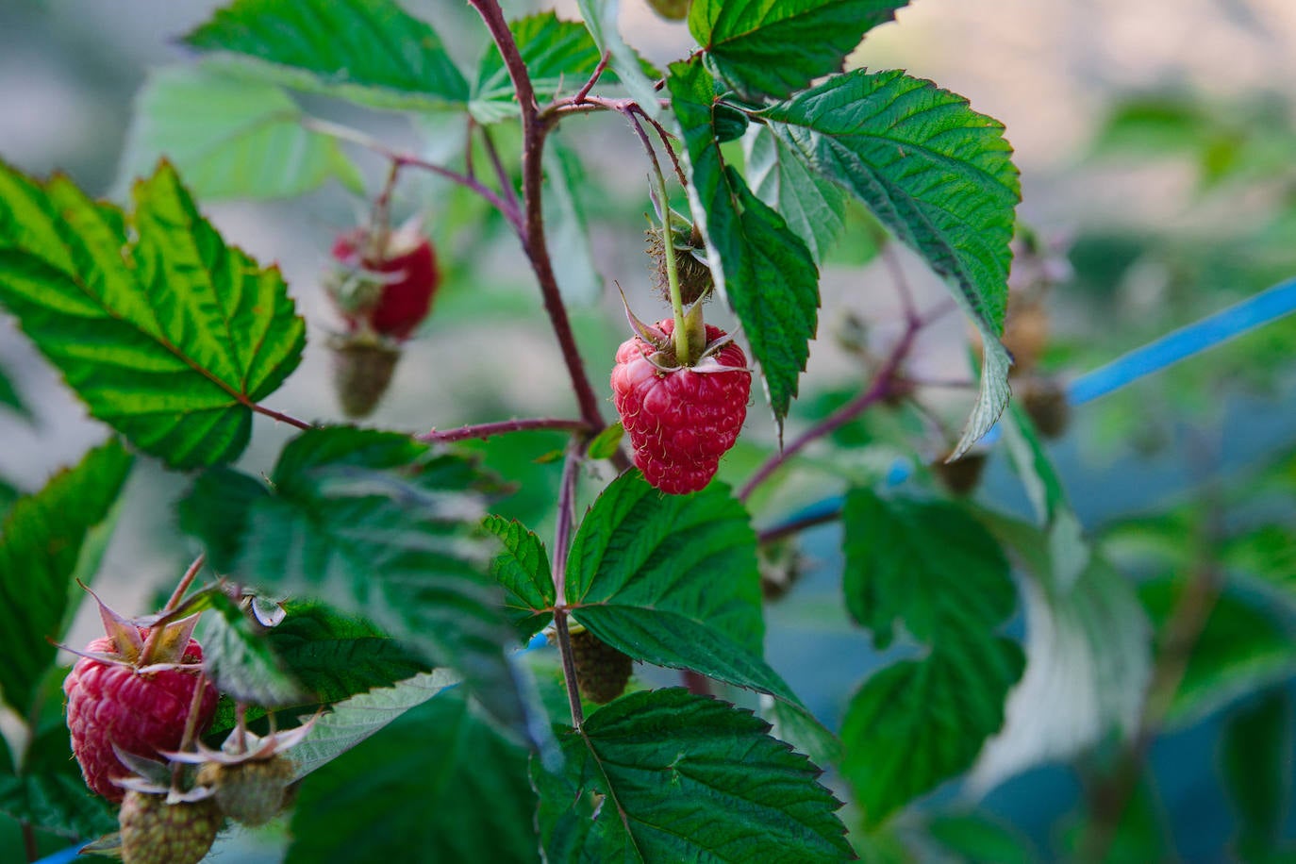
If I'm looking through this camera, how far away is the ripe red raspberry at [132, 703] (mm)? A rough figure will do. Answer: about 191 mm
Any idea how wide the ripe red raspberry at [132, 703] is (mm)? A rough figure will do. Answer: about 18 mm
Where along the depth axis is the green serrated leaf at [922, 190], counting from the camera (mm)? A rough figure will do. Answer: about 189 mm
